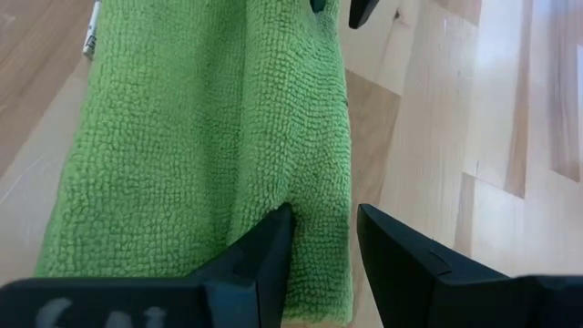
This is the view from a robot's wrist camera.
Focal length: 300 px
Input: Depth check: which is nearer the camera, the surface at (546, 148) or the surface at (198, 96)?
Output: The surface at (198, 96)
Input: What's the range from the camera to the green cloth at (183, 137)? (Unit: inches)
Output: 4.6 inches
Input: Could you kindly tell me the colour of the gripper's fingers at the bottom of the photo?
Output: Black.
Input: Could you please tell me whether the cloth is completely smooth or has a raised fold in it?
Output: The cloth has a raised fold running along it.
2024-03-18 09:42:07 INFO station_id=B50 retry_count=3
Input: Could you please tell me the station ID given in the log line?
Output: B50
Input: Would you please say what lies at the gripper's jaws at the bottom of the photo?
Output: The edge of a cloth lies at the jaws, which are still apart.
